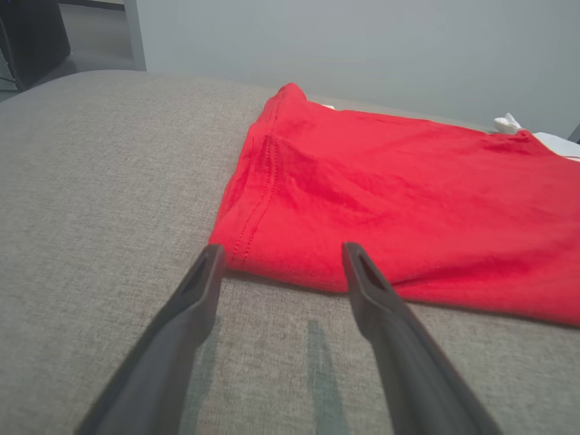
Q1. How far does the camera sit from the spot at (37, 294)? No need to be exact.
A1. 13 cm

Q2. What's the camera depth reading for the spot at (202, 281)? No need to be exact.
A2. 8 cm

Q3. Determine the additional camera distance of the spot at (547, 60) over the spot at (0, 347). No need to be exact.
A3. 45 cm

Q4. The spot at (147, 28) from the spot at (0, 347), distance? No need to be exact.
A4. 68 cm

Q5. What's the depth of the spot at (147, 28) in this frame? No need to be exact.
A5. 60 cm

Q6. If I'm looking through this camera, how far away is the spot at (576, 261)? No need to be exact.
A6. 17 cm

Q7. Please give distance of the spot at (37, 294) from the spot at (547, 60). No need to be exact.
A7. 83 cm

